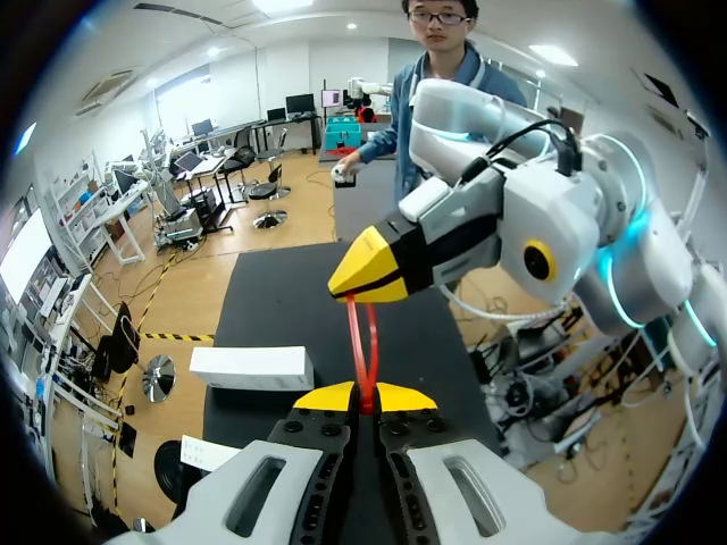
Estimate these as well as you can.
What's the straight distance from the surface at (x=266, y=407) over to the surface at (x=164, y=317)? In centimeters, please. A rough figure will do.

179 cm

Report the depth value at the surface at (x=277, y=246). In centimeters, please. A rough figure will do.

212 cm

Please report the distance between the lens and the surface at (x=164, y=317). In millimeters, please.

1463 mm

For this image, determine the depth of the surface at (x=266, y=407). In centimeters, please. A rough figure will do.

46 cm

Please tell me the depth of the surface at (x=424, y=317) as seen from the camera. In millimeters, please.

659 mm

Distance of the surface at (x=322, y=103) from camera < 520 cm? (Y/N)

Y

